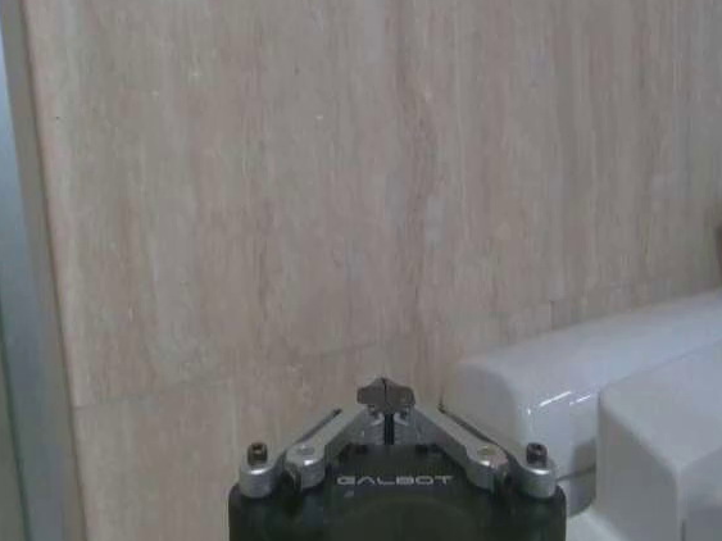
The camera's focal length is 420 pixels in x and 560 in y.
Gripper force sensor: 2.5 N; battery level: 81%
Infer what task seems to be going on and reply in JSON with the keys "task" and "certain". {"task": "unclear; the gripper is closed, empty and facing a tiled wall beside white fixtures", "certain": false}
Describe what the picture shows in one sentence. A closed robot gripper with silver linkages on a dark body points toward a beige, streaked tiled wall, with glossy white fixtures on the right and a grey vertical frame on the left.
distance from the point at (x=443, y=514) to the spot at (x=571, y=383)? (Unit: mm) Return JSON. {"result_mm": 307}
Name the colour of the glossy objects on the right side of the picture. White
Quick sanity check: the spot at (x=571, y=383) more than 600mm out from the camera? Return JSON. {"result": false}
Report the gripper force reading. 2.5 N
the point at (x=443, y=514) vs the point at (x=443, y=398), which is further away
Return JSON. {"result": "point at (x=443, y=398)"}
